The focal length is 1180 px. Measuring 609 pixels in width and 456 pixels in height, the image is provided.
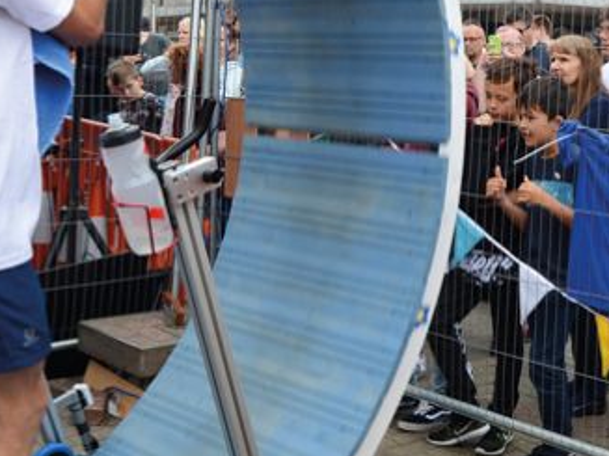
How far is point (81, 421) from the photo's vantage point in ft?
12.9

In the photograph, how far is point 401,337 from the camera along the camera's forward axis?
124 inches

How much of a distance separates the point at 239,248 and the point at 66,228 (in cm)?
310

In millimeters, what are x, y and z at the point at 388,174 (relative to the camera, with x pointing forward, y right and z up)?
(3346, 239, 153)

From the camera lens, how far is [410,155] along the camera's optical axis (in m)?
3.29

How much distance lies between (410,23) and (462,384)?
3.03m

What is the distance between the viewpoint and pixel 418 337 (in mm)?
3130

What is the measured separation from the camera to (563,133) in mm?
5241

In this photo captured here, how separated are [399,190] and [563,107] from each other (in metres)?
2.30

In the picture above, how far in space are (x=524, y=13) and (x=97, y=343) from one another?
2.84m

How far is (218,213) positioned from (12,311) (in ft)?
13.3

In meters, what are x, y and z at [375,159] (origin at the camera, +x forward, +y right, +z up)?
(3.40, 0.21, 0.20)

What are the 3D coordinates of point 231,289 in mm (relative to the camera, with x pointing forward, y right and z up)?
(3736, -228, -194)

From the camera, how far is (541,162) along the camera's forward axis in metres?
5.40

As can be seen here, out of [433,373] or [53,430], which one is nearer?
[53,430]

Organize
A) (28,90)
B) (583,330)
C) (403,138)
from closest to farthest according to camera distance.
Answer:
1. (28,90)
2. (403,138)
3. (583,330)

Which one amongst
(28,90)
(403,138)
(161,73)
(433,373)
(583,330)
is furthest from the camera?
(161,73)

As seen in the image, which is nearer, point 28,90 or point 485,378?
point 28,90

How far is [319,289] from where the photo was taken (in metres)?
3.47

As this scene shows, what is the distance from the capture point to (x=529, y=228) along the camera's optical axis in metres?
5.45

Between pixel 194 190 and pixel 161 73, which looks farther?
pixel 161 73

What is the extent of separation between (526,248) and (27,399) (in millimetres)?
3229

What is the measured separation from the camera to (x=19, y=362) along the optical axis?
105 inches
